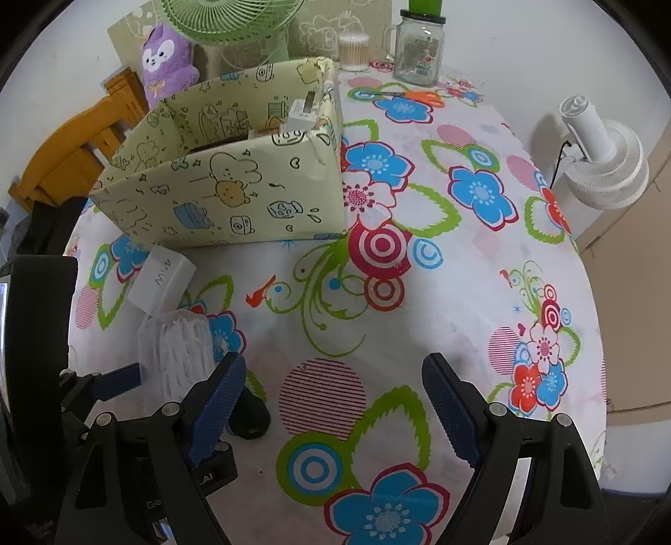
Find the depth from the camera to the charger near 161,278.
171 mm.
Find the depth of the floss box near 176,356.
154 mm.
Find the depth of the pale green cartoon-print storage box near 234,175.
130 mm.
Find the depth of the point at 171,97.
180 mm.
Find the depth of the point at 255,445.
146 mm.
